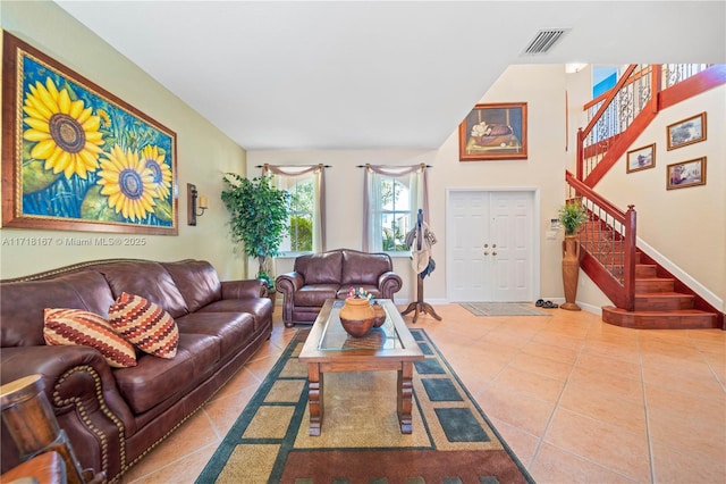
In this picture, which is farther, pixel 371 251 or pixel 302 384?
pixel 371 251

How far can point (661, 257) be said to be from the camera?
407cm

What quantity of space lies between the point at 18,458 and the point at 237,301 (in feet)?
6.60

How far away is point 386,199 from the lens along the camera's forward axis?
16.0 ft

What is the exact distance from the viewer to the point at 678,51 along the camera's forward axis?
244 centimetres

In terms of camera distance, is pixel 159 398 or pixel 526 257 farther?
pixel 526 257

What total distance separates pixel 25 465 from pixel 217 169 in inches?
145

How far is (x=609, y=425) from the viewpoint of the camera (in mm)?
1692

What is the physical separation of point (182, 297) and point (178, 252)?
75 centimetres

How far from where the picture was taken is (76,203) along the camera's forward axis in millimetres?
1936

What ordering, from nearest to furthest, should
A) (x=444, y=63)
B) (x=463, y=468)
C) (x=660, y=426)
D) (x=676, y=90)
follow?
(x=463, y=468) → (x=660, y=426) → (x=444, y=63) → (x=676, y=90)

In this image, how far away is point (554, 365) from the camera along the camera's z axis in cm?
248

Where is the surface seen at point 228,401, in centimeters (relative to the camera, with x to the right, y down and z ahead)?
(-96, 113, 195)

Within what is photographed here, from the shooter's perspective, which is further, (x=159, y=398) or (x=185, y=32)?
(x=185, y=32)

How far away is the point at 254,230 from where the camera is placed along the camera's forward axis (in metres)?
4.04

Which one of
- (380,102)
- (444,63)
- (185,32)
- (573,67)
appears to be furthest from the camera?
(573,67)

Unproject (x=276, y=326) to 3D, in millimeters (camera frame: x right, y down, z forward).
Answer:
(-1157, 1127, 3652)

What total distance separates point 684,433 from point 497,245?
11.4 ft

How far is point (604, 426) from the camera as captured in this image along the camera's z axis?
168cm

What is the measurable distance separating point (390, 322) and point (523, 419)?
1.04 meters

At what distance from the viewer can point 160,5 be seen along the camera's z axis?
1.81 meters

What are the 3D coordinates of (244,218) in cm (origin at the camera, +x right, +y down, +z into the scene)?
(-175, -34, 405)

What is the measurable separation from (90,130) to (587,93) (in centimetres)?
911
